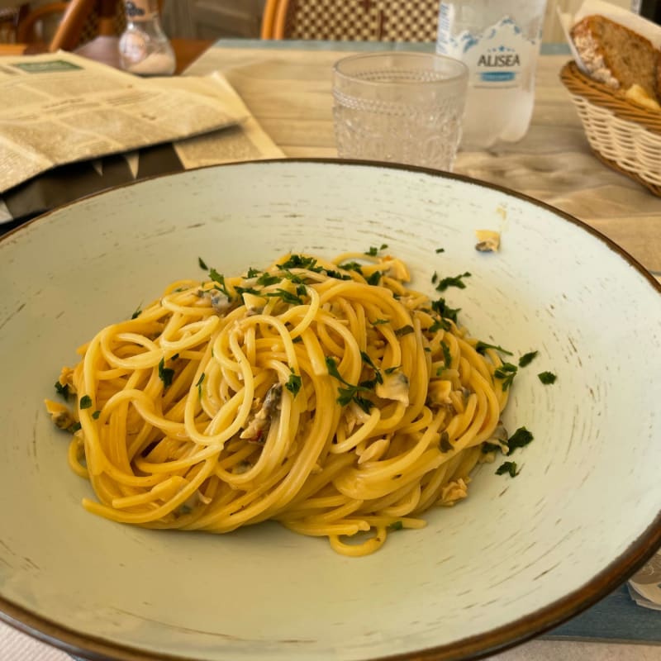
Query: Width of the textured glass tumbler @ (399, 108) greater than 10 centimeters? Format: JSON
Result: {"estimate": false}
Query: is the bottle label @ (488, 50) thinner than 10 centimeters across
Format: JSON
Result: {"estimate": true}
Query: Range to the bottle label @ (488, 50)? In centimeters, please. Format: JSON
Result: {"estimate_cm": 72.1}
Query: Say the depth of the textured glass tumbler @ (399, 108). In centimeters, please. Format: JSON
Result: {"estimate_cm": 68.3}
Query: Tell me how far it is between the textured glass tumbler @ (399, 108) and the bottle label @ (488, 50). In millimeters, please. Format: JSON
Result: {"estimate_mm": 87}
